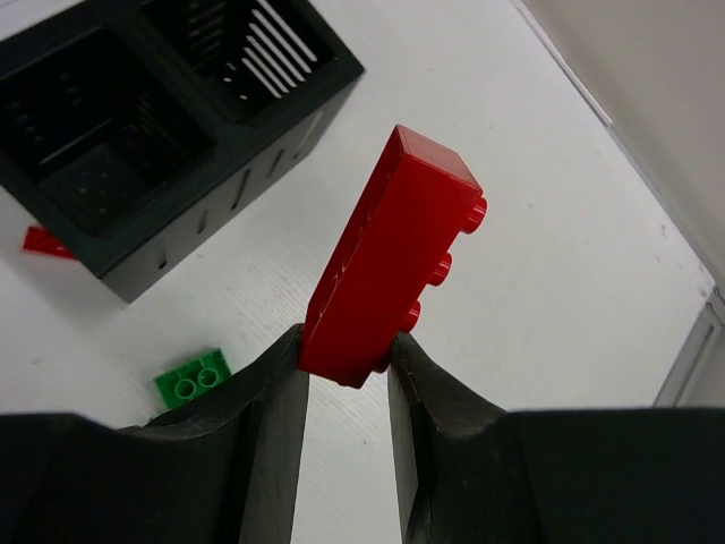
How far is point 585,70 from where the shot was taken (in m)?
0.548

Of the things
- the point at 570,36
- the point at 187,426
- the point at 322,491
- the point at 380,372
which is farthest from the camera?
the point at 570,36

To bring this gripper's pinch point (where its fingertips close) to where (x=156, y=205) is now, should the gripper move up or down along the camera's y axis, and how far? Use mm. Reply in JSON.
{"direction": "up", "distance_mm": 52}

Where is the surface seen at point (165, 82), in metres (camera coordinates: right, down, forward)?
(-0.099, -0.096, 0.221)

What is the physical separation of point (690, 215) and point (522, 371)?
35.3 cm

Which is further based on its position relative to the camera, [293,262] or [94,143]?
[293,262]

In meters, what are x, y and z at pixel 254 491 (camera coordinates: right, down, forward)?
(-0.017, 0.033, 0.068)

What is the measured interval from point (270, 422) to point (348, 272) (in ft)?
0.133

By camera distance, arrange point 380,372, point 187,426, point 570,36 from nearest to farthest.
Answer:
1. point 187,426
2. point 380,372
3. point 570,36

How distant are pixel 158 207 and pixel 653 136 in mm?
586

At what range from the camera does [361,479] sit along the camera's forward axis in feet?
1.179

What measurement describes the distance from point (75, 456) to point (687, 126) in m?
0.655

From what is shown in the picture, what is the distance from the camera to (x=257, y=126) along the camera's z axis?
0.236 m

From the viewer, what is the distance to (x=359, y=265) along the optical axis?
10.7 cm

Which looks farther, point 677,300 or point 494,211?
point 677,300

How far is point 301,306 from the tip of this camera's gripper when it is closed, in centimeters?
21.9

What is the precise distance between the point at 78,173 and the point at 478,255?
0.338 metres

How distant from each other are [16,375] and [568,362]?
1.545ft

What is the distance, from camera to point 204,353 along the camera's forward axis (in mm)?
329

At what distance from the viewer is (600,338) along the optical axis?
486 millimetres

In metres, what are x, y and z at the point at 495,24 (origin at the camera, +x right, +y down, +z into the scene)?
(0.147, -0.283, 0.500)

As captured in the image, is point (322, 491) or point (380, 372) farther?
point (322, 491)

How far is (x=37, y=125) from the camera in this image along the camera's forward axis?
0.237m

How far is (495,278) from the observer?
1.452 ft

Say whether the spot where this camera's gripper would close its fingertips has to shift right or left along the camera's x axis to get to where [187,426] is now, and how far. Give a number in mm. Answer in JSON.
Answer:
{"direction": "left", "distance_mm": 22}

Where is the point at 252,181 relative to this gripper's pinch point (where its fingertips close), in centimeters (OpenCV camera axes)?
(-6.7, -7.9, 13.9)

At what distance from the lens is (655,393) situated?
50.6cm
